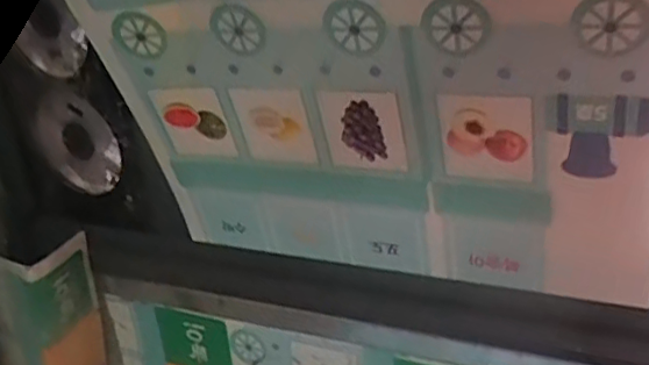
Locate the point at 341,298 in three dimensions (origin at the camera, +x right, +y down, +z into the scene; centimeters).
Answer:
(1.5, 10.1, 60.3)

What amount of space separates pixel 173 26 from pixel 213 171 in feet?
0.458

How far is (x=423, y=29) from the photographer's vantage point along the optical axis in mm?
417

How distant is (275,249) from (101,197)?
0.200 metres

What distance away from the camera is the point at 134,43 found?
0.505 m

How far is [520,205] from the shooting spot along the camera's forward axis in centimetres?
47.9

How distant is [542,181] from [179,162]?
0.297 metres

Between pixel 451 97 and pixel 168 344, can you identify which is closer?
pixel 451 97

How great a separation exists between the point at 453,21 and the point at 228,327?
39.7 centimetres

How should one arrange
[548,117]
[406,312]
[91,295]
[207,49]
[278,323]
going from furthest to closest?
[91,295] > [278,323] > [406,312] > [207,49] > [548,117]

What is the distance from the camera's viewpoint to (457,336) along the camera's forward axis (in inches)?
22.30

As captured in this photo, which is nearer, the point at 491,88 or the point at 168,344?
the point at 491,88

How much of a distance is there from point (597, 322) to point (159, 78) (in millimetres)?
374

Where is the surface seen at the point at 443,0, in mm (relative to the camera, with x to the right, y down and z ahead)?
(69, -105, 398)

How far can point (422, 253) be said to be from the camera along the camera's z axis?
0.544 m

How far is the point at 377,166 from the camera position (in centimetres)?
50.8

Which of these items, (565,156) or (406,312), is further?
(406,312)

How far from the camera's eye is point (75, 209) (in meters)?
0.709

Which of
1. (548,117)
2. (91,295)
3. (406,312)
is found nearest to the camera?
(548,117)

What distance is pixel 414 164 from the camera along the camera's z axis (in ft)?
1.616

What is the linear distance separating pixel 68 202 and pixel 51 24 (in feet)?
0.603

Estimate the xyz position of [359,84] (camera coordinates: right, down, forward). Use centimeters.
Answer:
(2.4, -6.6, 46.4)

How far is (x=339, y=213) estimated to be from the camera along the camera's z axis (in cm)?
55.5
